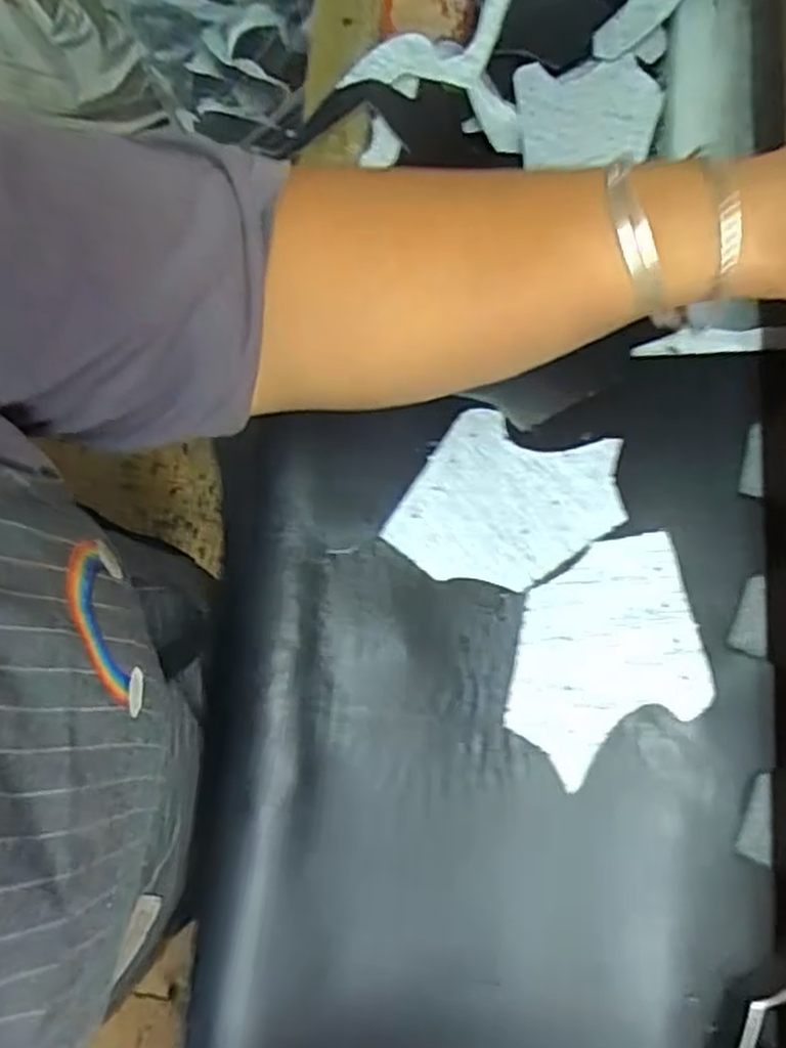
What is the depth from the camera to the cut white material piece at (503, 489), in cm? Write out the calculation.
Edge pixels: (386, 520), (626, 519)
Actual size across the view ≈ 13.6 cm
Size in pixels = √((626 − 386)² + (520 − 519)²) = 240 px
Focal length ≈ 800 px
Distance from the camera = focal length × actual size / size in pixels = 800 × 13.6 / 240 = 45.3 cm
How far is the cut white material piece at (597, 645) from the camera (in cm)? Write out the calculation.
Edge pixels: (504, 717), (689, 604)
Actual size across the view ≈ 11.9 cm
Size in pixels = √((689 − 504)² + (717 − 604)²) = 217 px
Distance from the camera = focal length × actual size / size in pixels = 800 × 11.9 / 217 = 43.9 cm
